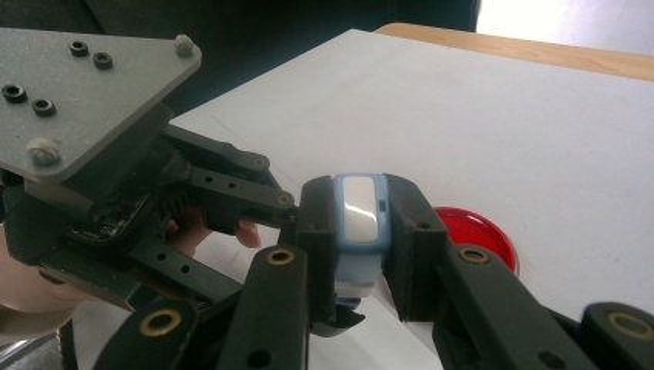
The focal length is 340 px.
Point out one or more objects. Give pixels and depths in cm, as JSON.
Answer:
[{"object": "red dish", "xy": [474, 232], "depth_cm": 21.3}]

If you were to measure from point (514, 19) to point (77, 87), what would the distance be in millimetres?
1843

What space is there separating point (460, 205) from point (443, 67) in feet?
0.761

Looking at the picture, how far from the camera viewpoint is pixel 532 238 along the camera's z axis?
215 mm

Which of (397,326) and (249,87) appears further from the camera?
(249,87)

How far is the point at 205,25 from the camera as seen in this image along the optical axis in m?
1.020

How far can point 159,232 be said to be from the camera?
0.134 meters

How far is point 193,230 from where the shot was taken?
6.77 inches

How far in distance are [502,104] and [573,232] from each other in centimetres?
16.0

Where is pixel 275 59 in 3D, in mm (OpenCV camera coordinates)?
(-180, -442, 1181)

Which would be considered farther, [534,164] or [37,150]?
[534,164]

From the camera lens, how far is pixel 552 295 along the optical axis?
0.614ft

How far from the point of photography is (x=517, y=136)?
0.291m

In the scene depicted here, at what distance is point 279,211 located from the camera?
0.491 ft

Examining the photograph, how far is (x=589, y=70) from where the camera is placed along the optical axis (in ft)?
1.225

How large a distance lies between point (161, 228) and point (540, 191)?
246mm

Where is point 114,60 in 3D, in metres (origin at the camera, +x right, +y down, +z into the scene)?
(-0.060, -0.035, 0.095)

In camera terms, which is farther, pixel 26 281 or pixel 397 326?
pixel 397 326
